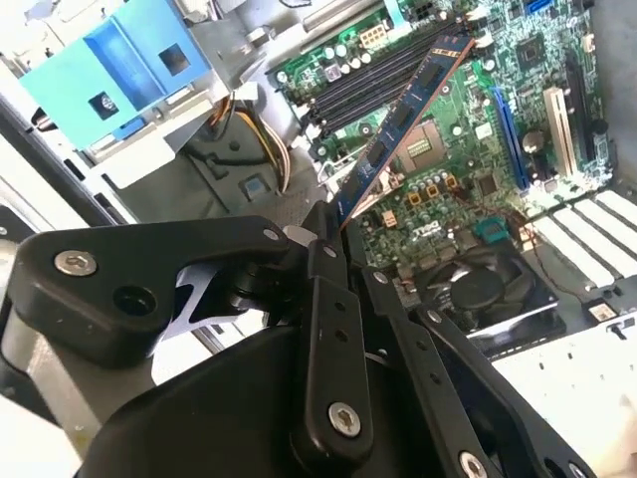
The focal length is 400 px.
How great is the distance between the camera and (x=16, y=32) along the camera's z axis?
7.07 inches

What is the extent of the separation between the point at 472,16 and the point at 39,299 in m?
0.332

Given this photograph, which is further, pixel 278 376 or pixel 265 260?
pixel 265 260

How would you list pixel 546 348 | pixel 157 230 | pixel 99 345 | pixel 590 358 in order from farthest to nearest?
1. pixel 590 358
2. pixel 546 348
3. pixel 157 230
4. pixel 99 345

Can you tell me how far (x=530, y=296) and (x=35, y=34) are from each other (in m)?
0.340

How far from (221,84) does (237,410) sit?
0.171 meters

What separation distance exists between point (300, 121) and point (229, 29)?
100mm

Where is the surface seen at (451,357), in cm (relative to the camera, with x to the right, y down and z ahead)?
(3.4, 3.0, 10.1)

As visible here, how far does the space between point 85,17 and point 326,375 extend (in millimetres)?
197

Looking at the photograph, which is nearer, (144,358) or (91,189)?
(144,358)

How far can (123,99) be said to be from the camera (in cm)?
18.7

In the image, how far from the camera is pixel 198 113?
195mm

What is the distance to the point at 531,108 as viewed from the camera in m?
0.345

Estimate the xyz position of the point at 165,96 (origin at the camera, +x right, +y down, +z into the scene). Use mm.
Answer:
(-73, -68, 187)

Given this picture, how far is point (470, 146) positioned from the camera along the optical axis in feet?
1.186

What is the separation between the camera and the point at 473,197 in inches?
15.27

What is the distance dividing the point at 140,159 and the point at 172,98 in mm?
41

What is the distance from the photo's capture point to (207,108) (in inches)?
7.64

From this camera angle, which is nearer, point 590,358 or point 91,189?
point 91,189

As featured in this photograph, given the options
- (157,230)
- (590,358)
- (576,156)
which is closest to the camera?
(157,230)

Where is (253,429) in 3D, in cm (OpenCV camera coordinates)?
(-1.0, 3.0, 6.2)

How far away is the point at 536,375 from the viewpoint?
0.546 meters

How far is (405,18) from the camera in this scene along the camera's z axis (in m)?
0.297
